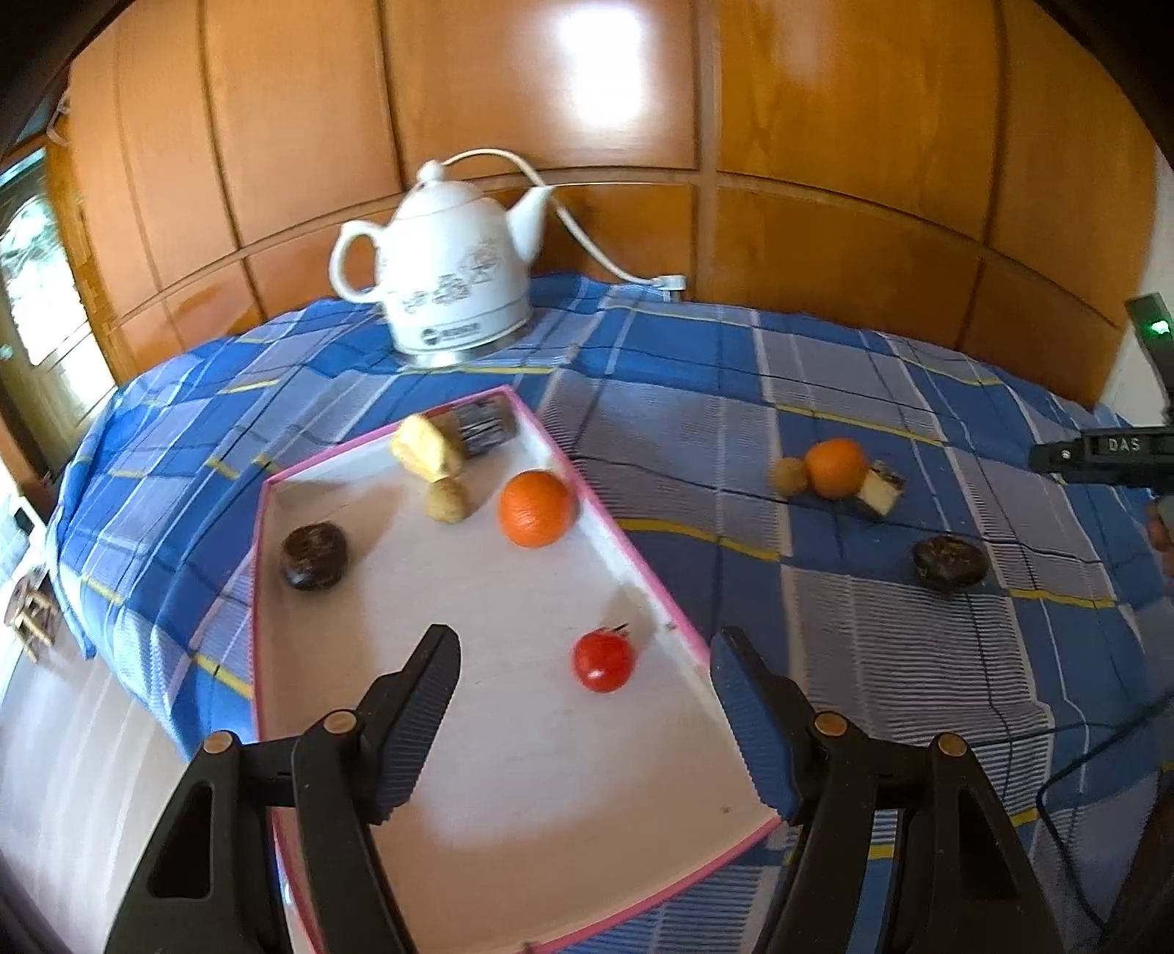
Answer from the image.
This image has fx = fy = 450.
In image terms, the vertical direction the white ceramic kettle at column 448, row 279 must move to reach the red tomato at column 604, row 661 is down.
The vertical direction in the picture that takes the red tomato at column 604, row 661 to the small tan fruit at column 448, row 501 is up.
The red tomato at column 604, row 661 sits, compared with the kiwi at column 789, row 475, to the left in the photo.
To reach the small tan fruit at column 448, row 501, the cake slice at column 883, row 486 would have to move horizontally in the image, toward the left.
